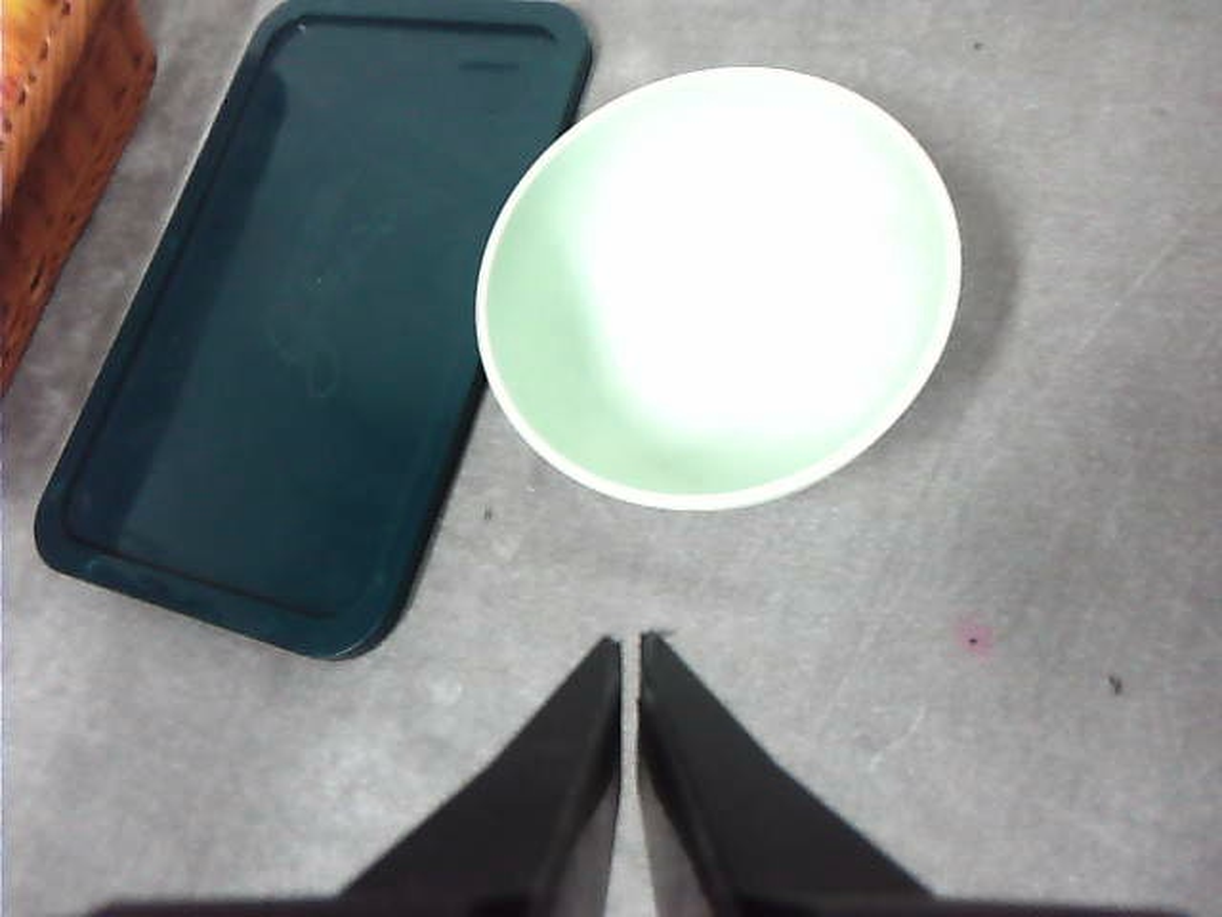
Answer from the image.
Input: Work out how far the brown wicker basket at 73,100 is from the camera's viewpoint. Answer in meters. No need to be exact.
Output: Roughly 0.36m.
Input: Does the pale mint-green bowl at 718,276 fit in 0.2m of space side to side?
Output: Yep
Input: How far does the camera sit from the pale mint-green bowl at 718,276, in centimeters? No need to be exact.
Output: Estimated at 31cm.
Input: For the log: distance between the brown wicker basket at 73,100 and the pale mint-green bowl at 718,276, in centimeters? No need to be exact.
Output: Roughly 28cm in a straight line.
